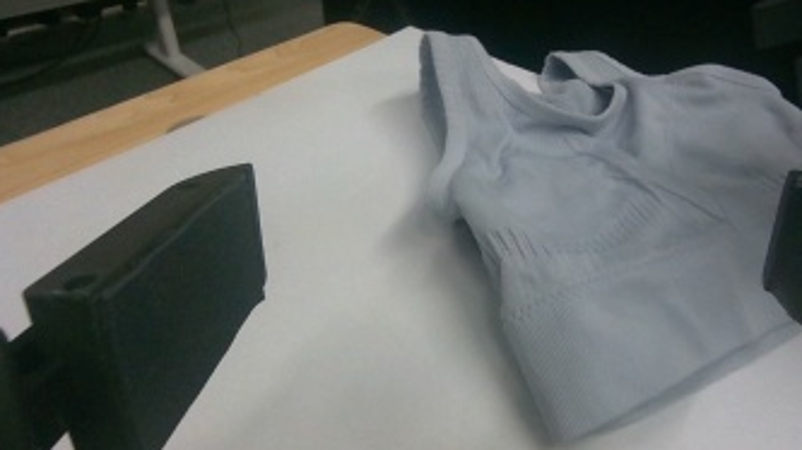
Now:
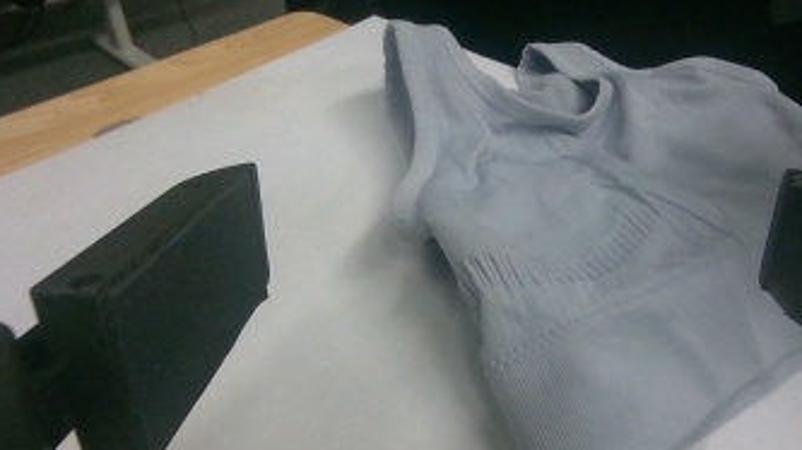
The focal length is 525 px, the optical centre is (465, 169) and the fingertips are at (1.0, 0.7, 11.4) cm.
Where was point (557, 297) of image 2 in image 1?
[566, 266]
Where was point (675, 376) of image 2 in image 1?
[667, 336]
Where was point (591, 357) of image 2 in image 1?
[593, 314]
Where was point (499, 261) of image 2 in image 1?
[517, 235]
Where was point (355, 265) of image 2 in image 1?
[393, 243]
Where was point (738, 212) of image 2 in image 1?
[734, 203]
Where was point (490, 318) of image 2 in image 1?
[508, 282]
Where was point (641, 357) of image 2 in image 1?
[637, 317]
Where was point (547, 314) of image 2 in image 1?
[557, 278]
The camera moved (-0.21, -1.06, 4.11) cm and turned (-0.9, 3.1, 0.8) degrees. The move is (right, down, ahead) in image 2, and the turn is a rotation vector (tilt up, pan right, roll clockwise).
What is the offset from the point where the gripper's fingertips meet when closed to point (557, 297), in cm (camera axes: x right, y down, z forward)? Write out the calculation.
Match in image 1: (566, 266)
Lens distortion: small
Without the rotation = (566, 266) rotated by (0.9, -3.1, -0.8) degrees = (538, 255)
Disparity in y = 255 - 297 = -42 px
Pixels from centre = 255 - 169 = 86 px
Depth = (focal length · move down - pixels from centre · move ahead) / disparity = (525 · (-1.06) - 86 · 4.11) / (-42) = (-556.5 - 353.46) / (-42) = -909.96 / (-42) = 21.7 cm
Right of the camera = (x - centre x) · depth / focal length = (557 - 465) · 21.7 / 525 = 3.8 cm
Down from the camera = (y - centre y) · depth / focal length = (297 - 169) · 21.7 / 525 = 5.3 cm
From the fingertips = (right, down, depth) - fingertips = (3.8, 5.3, 21.7) - (1.0, 0.7, 11.4) = (2.8, 4.6, 10.3) cm
Would closing now pinch that exact spot? no
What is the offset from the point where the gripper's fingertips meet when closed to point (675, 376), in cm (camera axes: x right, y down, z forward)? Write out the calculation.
Match in image 1: (667, 336)
Lens distortion: small
Without the rotation = (667, 336) rotated by (0.9, -3.1, -0.8) degrees = (636, 321)
Disparity in y = 321 - 376 = -55 px
Pixels from centre = 321 - 169 = 152 px
Depth = (focal length · move down - pixels from centre · move ahead) / disparity = (525 · (-1.06) - 152 · 4.11) / (-55) = (-556.5 - 624.72) / (-55) = -1181.22 / (-55) = 21.5 cm
Right of the camera = (x - centre x) · depth / focal length = (675 - 465) · 21.5 / 525 = 8.6 cm
Down from the camera = (y - centre y) · depth / focal length = (376 - 169) · 21.5 / 525 = 8.5 cm
From the fingertips = (right, down, depth) - fingertips = (8.6, 8.5, 21.5) - (1.0, 0.7, 11.4) = (7.6, 7.8, 10.1) cm
Would closing now pinch that exact spot? no
